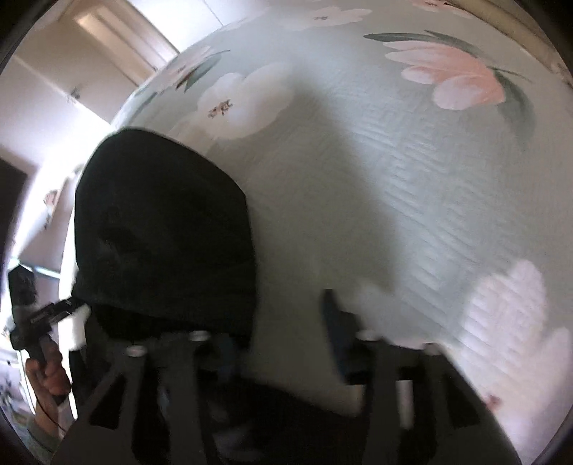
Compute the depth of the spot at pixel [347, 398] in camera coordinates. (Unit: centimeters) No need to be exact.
11
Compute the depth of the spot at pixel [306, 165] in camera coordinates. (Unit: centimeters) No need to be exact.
18
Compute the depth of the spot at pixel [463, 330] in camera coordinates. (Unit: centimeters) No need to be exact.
10
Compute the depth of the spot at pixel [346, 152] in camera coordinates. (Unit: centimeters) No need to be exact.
17
